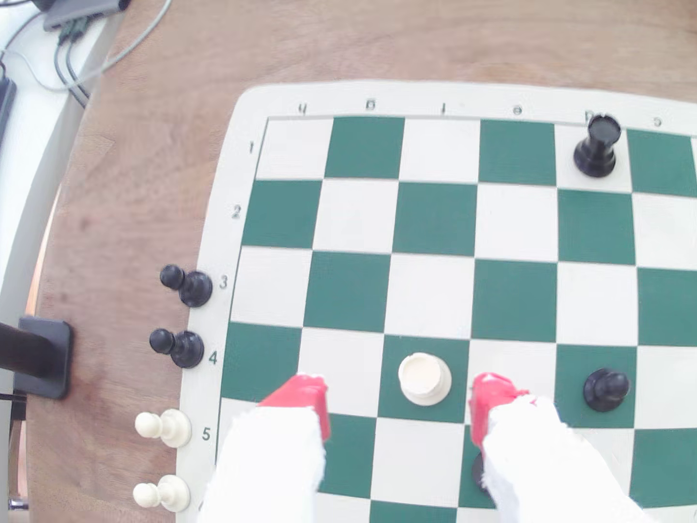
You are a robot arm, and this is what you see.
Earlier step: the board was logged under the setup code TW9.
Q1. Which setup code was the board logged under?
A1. The board was logged under the setup code TW9.

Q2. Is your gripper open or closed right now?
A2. It's open.

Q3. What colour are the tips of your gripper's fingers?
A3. The tips of my gripper's fingers are pinkish red.

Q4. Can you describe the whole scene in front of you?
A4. A checkered game board with letters and numbers along its edges lies on a wooden table, with a few pieces on its squares and more pieces standing along its left side. My gripper's fingertips reach in from the bottom of the view. Some cables and dark equipment are visible towards the left edge.

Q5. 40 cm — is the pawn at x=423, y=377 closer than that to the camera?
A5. yes

